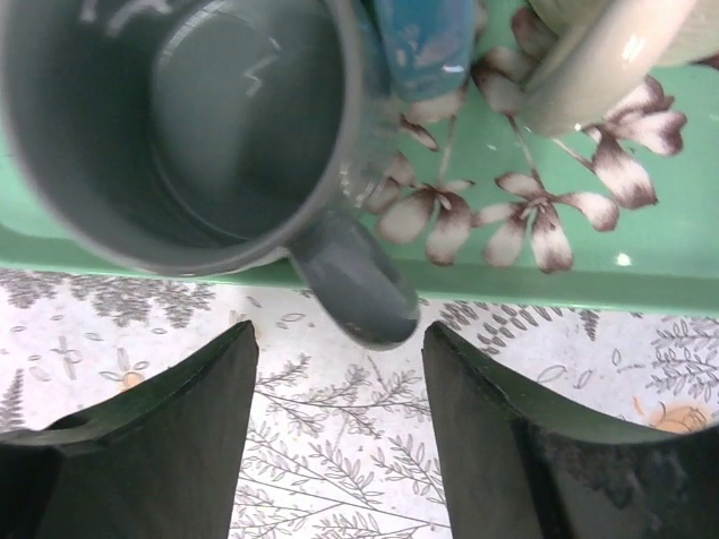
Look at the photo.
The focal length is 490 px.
Side offset from my fingertips to the grey mug at (x=171, y=165)? Roughly is fine. -> Left by 56mm
Relative to where the hand is now, is the green tray at (x=711, y=253) left or right? -> Right
Please estimate the fingertips' distance from the handle at (x=367, y=298). Roughly is fine. -> 30mm
Find the depth of the grey mug at (x=171, y=165). Roughly is fine. -> 165mm
